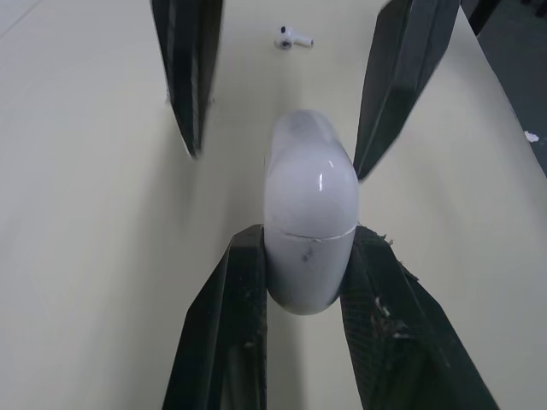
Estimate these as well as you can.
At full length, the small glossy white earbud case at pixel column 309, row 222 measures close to 51 millimeters.
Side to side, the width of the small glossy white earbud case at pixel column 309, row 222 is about 19 millimeters.
